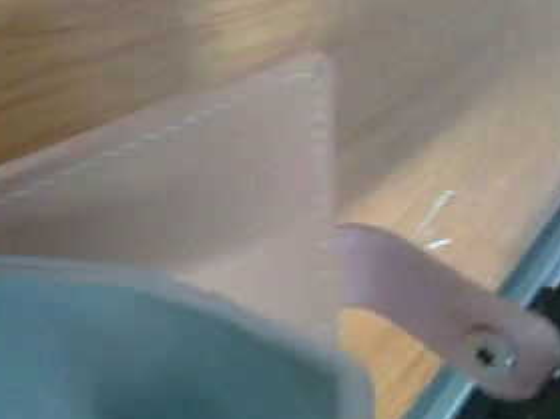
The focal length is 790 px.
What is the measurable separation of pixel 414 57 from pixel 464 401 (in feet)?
0.655

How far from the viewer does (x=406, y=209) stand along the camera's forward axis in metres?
0.247

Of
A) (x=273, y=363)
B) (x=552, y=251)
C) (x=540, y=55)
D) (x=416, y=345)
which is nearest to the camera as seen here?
(x=273, y=363)

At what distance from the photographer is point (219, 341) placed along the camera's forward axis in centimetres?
7.7

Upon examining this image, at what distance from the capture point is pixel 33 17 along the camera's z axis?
106mm

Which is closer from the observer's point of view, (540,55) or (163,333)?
(163,333)

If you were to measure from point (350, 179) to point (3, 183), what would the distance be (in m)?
0.114

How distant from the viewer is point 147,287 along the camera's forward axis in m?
0.079

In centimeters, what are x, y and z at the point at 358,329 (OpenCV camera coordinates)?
(2.4, 3.7, 23.8)

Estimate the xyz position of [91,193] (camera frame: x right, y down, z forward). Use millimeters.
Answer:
(-29, -2, 122)

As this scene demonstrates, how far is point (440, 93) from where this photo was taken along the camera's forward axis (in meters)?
0.246

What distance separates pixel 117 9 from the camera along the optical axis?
11.9 cm

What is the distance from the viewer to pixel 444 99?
0.251m

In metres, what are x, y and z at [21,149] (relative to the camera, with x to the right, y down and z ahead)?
(-0.036, -0.008, 0.110)

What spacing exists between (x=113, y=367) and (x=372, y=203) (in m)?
0.145

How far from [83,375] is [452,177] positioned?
0.213 meters

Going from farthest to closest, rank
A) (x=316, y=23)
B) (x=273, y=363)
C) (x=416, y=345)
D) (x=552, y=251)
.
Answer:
(x=552, y=251), (x=416, y=345), (x=316, y=23), (x=273, y=363)

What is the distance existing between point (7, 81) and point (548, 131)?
339mm

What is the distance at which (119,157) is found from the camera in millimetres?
127

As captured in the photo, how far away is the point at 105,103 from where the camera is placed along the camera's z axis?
0.122m

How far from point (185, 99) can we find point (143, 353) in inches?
2.58

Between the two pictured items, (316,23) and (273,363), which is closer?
(273,363)

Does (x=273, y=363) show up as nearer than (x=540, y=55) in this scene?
Yes
